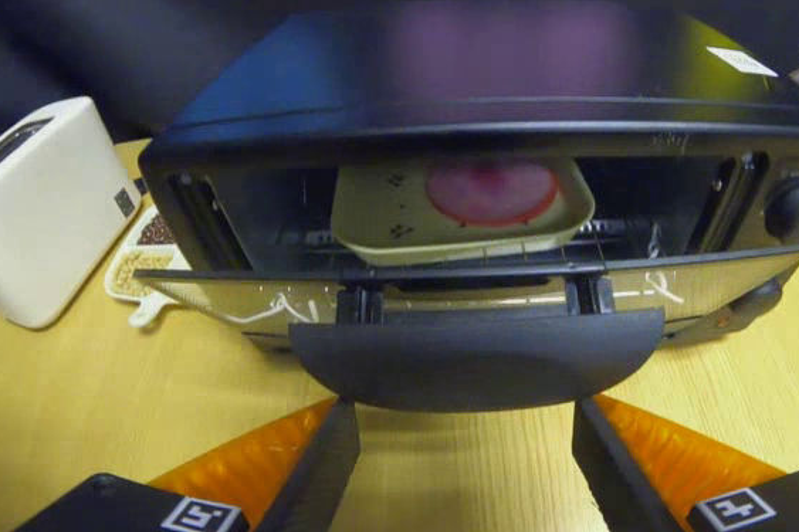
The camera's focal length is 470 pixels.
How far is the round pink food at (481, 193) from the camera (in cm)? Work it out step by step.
Actual span ≈ 7.9 cm
Opposite edges: (427, 193), (557, 193)
Apparent span = 557 - 427 = 130 px
Depth = focal length × actual span / apparent span = 470 × 7.9 / 130 = 28.6 cm
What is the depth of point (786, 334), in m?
0.270
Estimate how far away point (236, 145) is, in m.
0.140
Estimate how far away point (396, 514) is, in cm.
19.9
